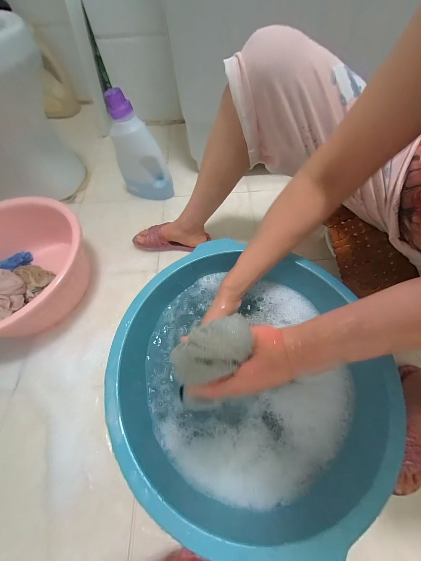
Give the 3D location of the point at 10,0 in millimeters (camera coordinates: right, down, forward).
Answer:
(-721, -1006, 764)

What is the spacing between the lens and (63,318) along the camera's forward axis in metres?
0.53

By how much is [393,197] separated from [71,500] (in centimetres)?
74.3

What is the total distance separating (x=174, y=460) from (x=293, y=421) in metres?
0.18

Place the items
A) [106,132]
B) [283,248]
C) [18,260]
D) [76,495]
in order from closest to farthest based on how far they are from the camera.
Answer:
[283,248], [76,495], [18,260], [106,132]

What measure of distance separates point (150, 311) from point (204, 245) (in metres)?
0.17

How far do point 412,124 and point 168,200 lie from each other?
2.126ft

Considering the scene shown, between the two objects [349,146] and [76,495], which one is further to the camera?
[76,495]

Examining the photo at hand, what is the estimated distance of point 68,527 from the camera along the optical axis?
36.1 cm

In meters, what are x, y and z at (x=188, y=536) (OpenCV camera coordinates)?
(-0.023, 0.266, 0.220)

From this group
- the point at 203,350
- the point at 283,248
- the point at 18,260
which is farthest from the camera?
the point at 18,260

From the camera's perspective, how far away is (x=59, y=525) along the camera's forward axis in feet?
1.19

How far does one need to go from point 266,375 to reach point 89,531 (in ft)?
1.45

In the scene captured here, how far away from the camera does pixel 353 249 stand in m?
0.45

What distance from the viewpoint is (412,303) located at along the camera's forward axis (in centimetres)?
21.6

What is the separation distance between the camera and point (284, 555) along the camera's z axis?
0.21 m

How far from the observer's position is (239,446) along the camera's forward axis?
304 mm

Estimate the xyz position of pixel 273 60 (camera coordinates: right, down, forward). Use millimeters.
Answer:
(89, -310, 299)

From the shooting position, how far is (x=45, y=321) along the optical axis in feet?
1.59

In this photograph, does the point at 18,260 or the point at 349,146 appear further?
the point at 18,260

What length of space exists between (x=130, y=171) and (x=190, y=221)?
300 mm

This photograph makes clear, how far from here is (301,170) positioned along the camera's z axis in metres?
0.27

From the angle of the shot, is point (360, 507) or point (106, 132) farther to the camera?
point (106, 132)
